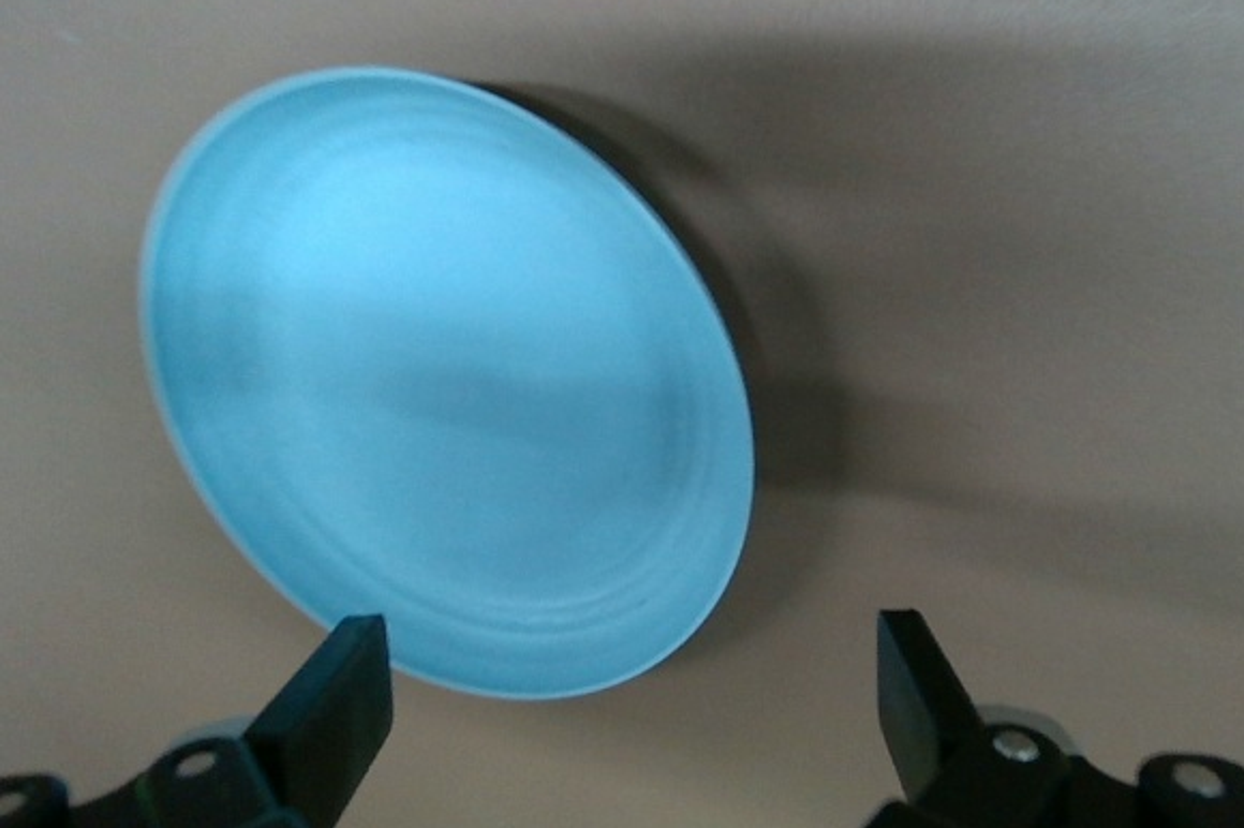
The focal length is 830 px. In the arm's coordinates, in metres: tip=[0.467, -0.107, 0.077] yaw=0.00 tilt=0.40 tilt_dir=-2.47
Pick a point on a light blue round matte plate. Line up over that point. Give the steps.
Light blue round matte plate: pixel (445, 370)
Spot straight below the gripper: (738, 438)
Error right in the image ≈ -0.096 m
Error up in the image ≈ 0.007 m
Image right, in the arm's axes = (cos(yaw), sin(yaw)) = (cos(0.00), sin(0.00)) = (1.000, 0.000)
Image up, in the arm's axes = (-sin(yaw), cos(yaw)) = (0.000, 1.000)
Move = error right * image right + error up * image up = -0.096 * (1.000, 0.000) + 0.007 * (0.000, 1.000) = (-0.096, 0.007) m
New position = tip + move = (0.467, -0.107) + (-0.096, 0.007) = (0.371, -0.100) m
Distance to move = sqrt((-0.096)^2 + 0.007^2) = 0.096 m
Lined up before moving (within 0.02 m)? 0.096 >= 0.02, so no
